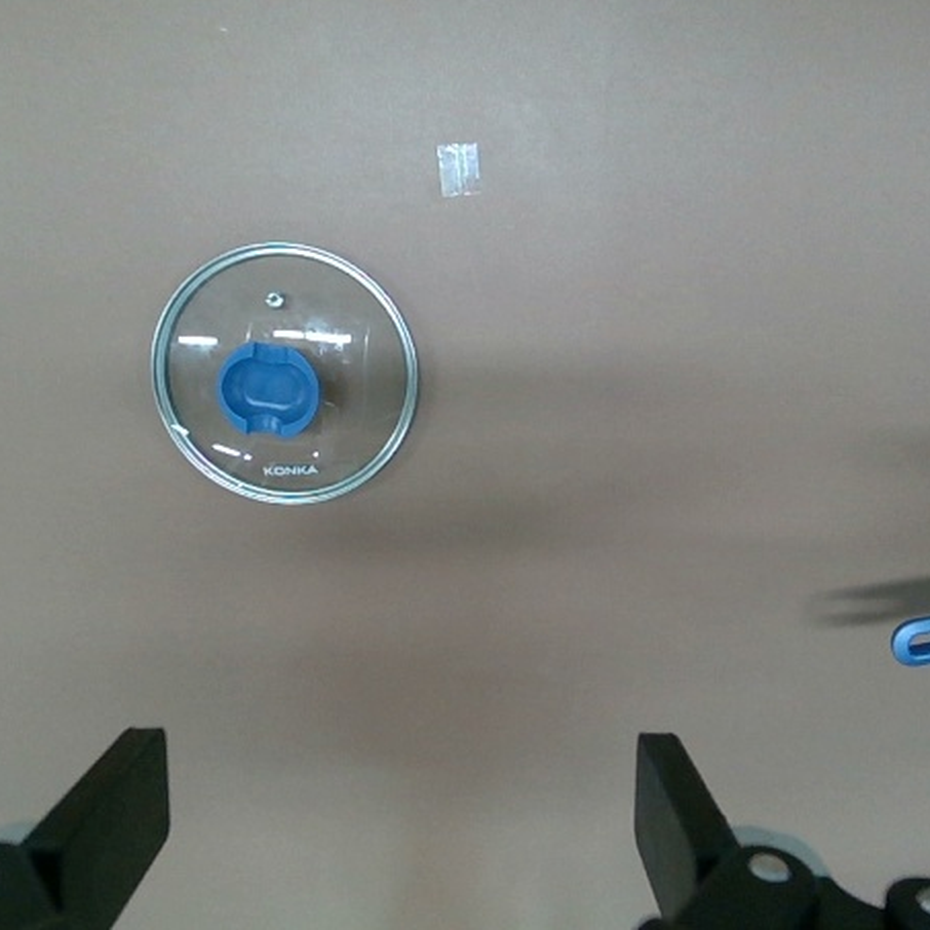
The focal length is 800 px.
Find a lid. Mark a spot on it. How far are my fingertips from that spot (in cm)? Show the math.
Where the fingertips would meet: at (406, 747), depth ≈ 16.4 cm
Lid: at (286, 372), depth ≈ 46.8 cm
Forward = object depth - fingertip depth = 46.8 - 16.4 = 30.4 cm
Right of the fingertips ≈ -8.9 cm
Down from the fingertips ≈ -10.5 cm
Distance = √(forward² + right² + down²) = √(30.4² + (-8.9)² + (-10.5)²) = 33.4 cm
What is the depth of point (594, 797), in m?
0.604
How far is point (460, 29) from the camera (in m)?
0.467
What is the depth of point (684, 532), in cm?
55.0
